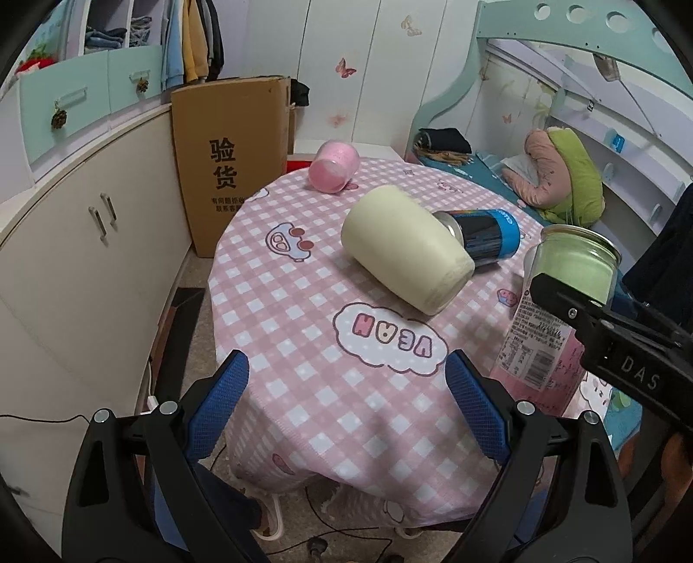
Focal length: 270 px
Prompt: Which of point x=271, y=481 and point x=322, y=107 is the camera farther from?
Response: Point x=322, y=107.

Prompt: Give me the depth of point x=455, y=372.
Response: Approximately 0.101 meters.

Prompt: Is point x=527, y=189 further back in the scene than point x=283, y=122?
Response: Yes.

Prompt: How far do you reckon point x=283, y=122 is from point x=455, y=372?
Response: Approximately 1.046 meters.

